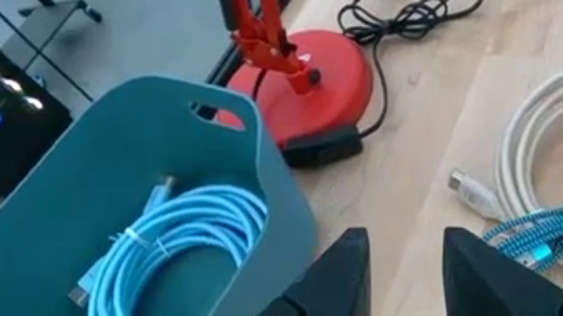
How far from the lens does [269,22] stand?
0.409 metres

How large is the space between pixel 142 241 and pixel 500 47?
326 millimetres

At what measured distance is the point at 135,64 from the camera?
2684mm

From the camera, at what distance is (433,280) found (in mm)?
339

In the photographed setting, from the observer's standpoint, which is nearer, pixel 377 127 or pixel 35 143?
pixel 377 127

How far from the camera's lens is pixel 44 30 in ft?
10.429

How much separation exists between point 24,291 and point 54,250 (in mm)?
35

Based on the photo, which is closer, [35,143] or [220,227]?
[220,227]

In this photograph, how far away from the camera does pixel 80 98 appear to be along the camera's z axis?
2.734m

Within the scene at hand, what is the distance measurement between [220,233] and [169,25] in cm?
249.2

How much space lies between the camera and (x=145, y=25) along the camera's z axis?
2881 millimetres

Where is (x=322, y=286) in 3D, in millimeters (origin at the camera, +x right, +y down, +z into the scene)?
(6, 19, 78)

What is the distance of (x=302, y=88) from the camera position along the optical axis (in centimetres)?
46.0

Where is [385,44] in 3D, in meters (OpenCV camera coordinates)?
(0.098, -0.107, 0.496)

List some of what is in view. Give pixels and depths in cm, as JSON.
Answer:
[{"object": "teal basket", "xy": [34, 207], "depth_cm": 42.3}]

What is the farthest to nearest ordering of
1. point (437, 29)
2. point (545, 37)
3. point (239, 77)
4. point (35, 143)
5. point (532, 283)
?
point (35, 143) → point (239, 77) → point (437, 29) → point (545, 37) → point (532, 283)

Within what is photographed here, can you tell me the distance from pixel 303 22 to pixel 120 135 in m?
0.237

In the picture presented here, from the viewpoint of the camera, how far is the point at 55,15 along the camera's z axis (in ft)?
10.625
